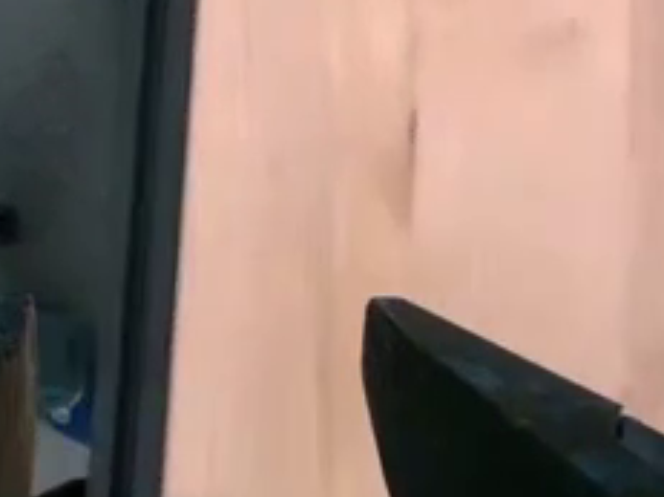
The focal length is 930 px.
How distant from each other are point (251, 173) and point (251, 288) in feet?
0.094

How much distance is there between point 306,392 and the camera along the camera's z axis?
0.232m

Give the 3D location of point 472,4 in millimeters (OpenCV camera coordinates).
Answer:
(33, -59, 231)

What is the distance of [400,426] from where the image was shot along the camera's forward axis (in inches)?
4.05

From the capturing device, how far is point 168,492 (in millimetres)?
235

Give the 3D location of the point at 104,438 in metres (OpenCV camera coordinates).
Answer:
(-0.058, 0.049, 0.236)

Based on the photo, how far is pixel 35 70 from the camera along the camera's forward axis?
101.7 centimetres

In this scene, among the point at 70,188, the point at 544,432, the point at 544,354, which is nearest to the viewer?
the point at 544,432

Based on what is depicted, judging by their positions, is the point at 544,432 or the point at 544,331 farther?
the point at 544,331

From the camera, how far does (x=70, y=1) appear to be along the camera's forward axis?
101.6cm

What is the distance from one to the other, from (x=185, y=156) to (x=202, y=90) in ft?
0.058

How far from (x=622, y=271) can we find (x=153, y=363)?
0.111 metres

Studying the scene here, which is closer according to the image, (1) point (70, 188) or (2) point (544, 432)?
(2) point (544, 432)

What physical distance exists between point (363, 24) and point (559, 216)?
0.064 metres

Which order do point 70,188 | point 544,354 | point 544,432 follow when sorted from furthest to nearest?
point 70,188, point 544,354, point 544,432

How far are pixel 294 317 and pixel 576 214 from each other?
0.224 feet

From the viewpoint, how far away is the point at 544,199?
227 millimetres

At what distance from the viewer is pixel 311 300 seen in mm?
232

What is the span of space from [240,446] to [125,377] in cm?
3.4

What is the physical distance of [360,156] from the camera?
232 mm

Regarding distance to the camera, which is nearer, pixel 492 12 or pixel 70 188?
pixel 492 12

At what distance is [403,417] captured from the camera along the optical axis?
10.2 centimetres

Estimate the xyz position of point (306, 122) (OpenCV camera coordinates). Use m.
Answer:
(-0.007, -0.032, 0.234)
